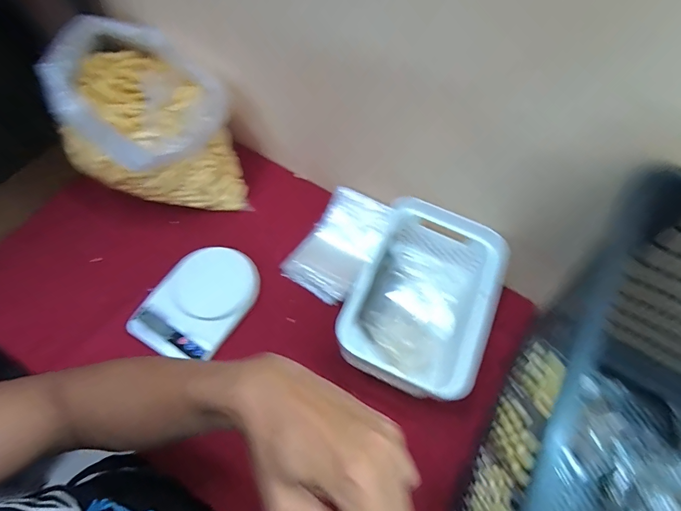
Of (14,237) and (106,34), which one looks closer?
(106,34)

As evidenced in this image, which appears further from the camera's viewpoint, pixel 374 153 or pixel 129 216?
pixel 374 153

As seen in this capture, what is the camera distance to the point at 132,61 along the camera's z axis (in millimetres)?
611

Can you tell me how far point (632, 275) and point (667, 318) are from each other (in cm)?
7.5

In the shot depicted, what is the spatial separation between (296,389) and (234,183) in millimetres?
492

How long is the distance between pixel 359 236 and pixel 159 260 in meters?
0.337

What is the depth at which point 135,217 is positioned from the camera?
61.2cm

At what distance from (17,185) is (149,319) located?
21.05 inches

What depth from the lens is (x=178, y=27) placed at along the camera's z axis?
58.8 centimetres

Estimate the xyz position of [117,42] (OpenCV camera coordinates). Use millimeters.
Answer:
(-342, -325, 575)

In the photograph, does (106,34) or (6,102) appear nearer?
(106,34)

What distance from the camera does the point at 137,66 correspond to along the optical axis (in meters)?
0.616

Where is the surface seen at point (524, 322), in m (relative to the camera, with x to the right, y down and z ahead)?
(0.271, 0.099, 0.553)

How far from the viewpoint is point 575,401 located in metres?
0.508

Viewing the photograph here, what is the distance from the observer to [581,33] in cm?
63.8

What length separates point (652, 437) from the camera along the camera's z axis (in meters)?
0.503

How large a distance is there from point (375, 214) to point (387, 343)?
20.8cm

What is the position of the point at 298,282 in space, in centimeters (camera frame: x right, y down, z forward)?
(-6.7, 4.3, 60.2)

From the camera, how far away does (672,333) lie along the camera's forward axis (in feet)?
1.529

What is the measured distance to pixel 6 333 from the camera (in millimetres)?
603

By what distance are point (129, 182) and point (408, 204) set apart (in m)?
0.416
